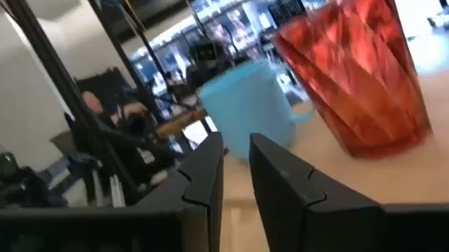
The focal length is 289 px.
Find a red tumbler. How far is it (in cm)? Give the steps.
Pixel: (353, 70)
Opposite edges: (326, 3), (401, 152)
Size in the image = √((401 − 326)² + (152 − 3)²) = 167 px
True size ≈ 11.3 cm
Depth = focal length × true size ÷ size in the image = 289 × 11.3 ÷ 167 = 19.6 cm
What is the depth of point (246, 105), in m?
0.279
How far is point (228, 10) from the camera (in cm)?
443.5
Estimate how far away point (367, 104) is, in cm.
19.2
